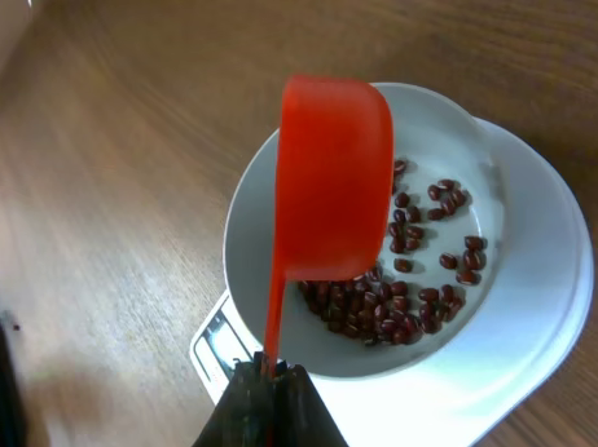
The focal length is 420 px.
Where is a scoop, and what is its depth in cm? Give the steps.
Position in the image: (335, 153)
Edges: (275, 224), (385, 231)
Size in the image = sqrt((385 - 275)**2 + (231 - 224)**2) = 110 px
Physical size ~ 2.8 cm
Depth = focal length * physical size / size in the image = 420 * 2.8 / 110 = 10.7 cm
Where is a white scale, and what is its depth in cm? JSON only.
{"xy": [505, 353], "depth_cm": 16.3}
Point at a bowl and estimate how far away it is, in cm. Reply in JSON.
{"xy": [442, 141], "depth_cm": 17.6}
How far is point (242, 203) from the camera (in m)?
0.204
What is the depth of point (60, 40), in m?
0.640
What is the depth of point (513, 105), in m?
0.225
